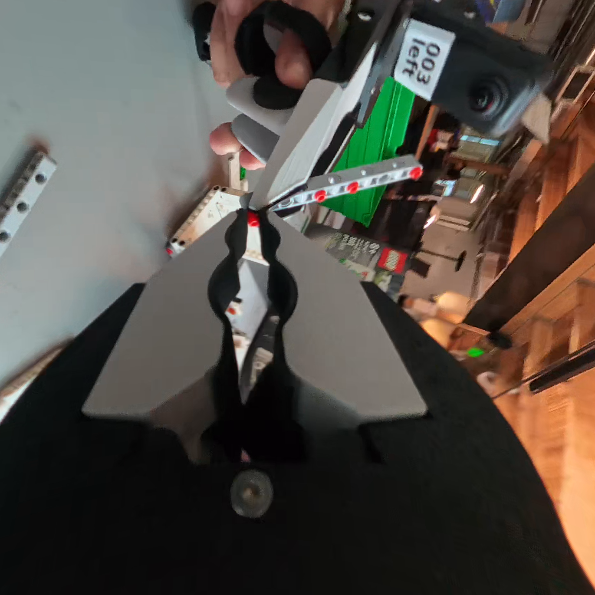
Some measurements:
Q: From the camera, how far is point (58, 212)? In millimeters, please. Leave out the unit.
A: 175
Q: Find the distance between point (351, 345) and the camera. In millimeters, please. Leave out the unit.
A: 81
Q: Between point (289, 412) and point (177, 377), what's the distance? In millimeters, please. Leave out the unit.
A: 26
Q: Tell me how far it is between point (351, 345) and point (394, 374). In millimeters, please. Leave out the unit.
A: 10
